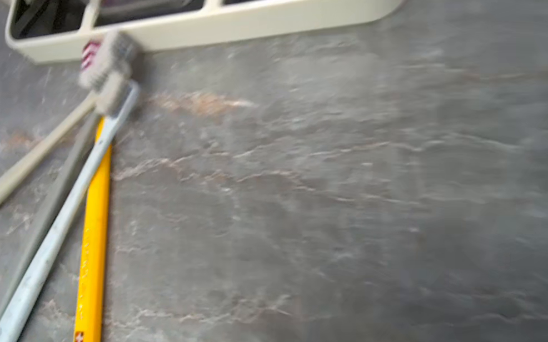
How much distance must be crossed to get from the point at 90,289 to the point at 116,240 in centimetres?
2.6

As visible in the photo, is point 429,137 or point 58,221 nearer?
point 429,137

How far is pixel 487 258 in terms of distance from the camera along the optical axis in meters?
0.136

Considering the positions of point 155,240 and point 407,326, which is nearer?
point 407,326

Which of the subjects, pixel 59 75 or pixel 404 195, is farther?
pixel 59 75

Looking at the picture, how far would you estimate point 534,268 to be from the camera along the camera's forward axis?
132 mm

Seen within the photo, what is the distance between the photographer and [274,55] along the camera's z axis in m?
0.180

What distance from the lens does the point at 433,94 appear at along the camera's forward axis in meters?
0.156

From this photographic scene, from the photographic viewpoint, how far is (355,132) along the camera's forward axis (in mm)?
160

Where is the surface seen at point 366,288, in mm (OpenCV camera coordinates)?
(32, 41, 142)

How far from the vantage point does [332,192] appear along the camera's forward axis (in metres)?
0.155

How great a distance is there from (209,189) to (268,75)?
0.179ft

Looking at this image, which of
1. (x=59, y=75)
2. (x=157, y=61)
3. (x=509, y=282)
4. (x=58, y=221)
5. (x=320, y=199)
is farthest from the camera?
(x=59, y=75)

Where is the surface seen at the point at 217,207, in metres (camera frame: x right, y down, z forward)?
(-0.026, 0.015, 0.167)

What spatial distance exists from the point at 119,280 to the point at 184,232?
0.043 m

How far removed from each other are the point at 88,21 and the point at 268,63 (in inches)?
4.16

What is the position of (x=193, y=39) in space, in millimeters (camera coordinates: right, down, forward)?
(-42, -61, 191)

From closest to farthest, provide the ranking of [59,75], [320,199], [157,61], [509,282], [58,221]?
[509,282] → [320,199] → [58,221] → [157,61] → [59,75]

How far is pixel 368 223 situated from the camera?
0.148m

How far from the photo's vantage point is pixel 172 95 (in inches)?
7.57

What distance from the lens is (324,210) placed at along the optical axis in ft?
0.505

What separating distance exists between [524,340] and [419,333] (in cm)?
2.8

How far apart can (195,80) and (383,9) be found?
0.085m
